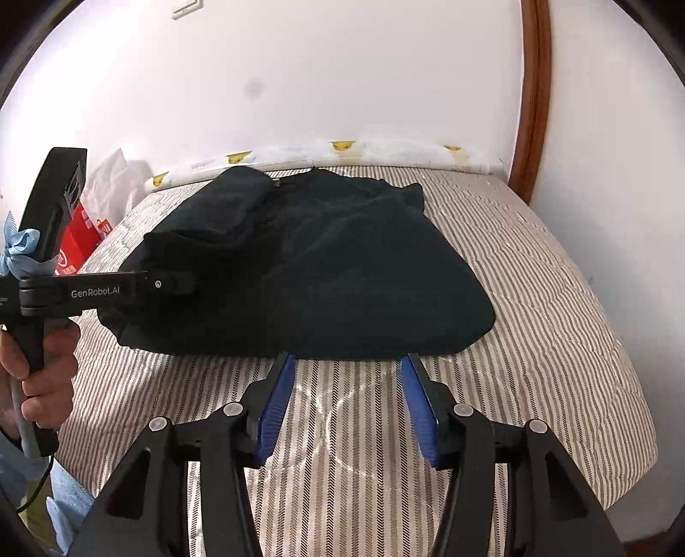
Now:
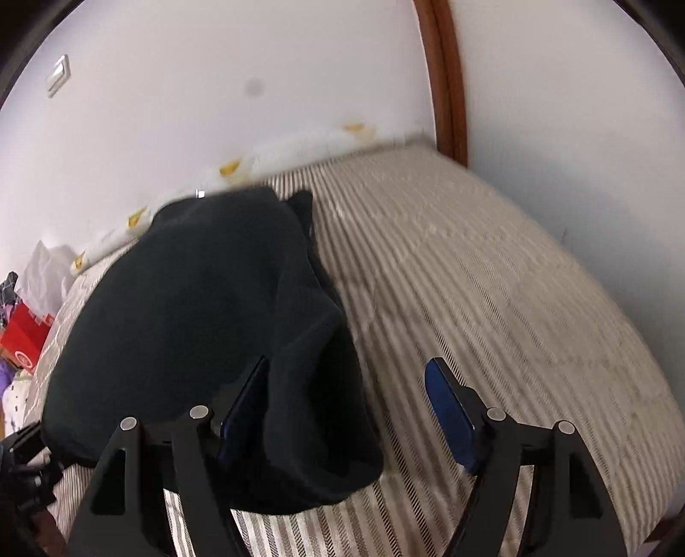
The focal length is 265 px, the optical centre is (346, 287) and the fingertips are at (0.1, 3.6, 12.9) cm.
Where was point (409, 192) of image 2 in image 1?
[491, 213]
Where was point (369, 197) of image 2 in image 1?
[463, 208]
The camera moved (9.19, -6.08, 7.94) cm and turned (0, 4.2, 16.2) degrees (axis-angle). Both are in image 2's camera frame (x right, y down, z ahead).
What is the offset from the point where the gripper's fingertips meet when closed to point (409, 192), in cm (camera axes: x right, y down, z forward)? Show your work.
In image 1: (491, 213)
Lens distortion: too large to triangulate
Depth by eye ≈ 32.0 cm
Right of the camera ≈ 8.1 cm
Down from the camera ≈ -12.2 cm
Offset = (right, down, depth) - fingertips = (8.1, -12.2, 32.0) - (0.1, 3.6, 12.9) = (8.0, -15.8, 19.1) cm
Would closing now pinch that exact spot? no
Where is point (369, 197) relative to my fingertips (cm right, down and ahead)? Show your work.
In image 1: (463, 208)
Lens distortion: too large to triangulate
Depth by eye ≈ 32.6 cm
Right of the camera ≈ 3.0 cm
Down from the camera ≈ -11.5 cm
Offset = (right, down, depth) - fingertips = (3.0, -11.5, 32.6) - (0.1, 3.6, 12.9) = (2.9, -15.1, 19.7) cm
Would closing now pinch that exact spot? no
